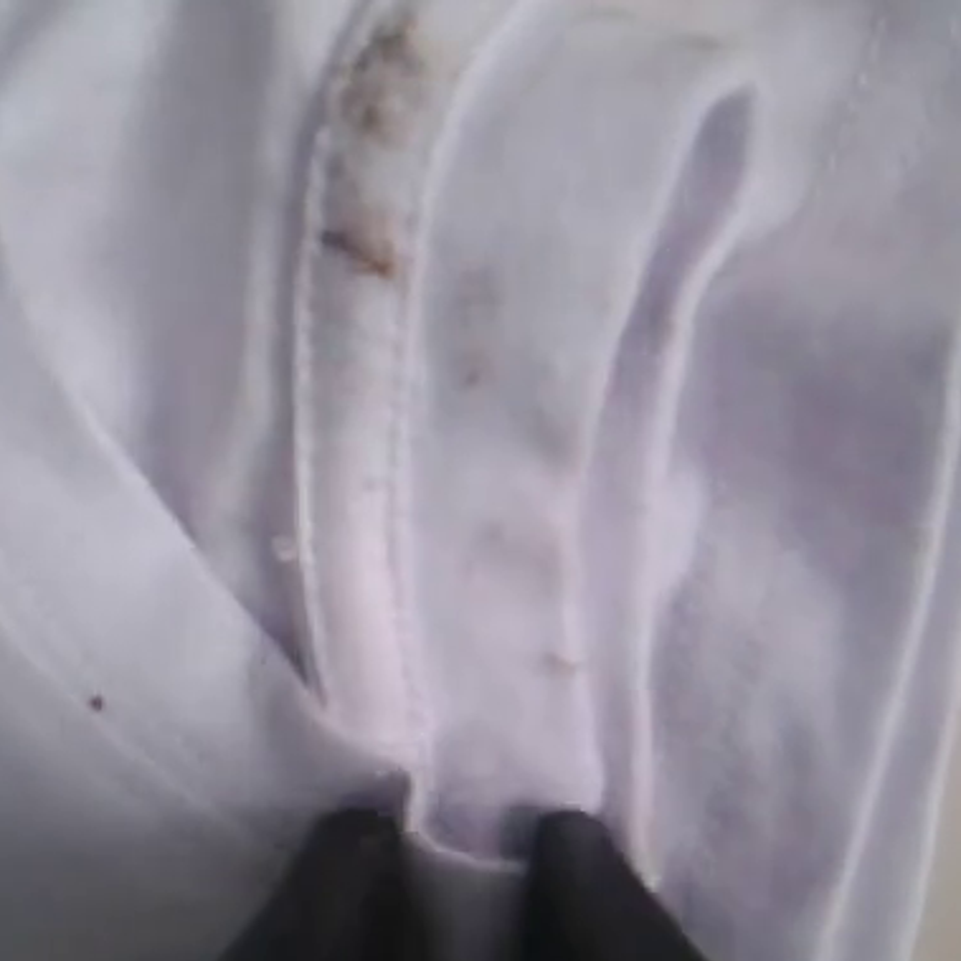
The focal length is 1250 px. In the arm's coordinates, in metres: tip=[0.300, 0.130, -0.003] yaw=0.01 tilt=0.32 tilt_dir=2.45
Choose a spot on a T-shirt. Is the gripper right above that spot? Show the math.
T-shirt: pixel (460, 838)
Going straight down, the gripper lands at: (449, 891)
Gap right in the picture ≈ 0.003 m
Gap up in the picture ≈ 0.010 m
Picture right, in the arm's axes = (cos(yaw), sin(yaw)) = (cos(0.01), sin(0.01)) = (1.000, 0.010)
Picture up, in the arm's axes = (-sin(yaw), cos(yaw)) = (-0.010, 1.000)
Move = gap right * picture right + gap up * picture up = 0.003 * (1.000, 0.010) + 0.010 * (-0.010, 1.000) = (0.003, 0.010) m
Goal = tip + move = (0.300, 0.130) + (0.003, 0.010) = (0.303, 0.140) m
Length of the move = sqrt(0.003^2 + 0.010^2) = 0.010 m
Lined up (within 0.02 m)? 0.010 < 0.02, so yes
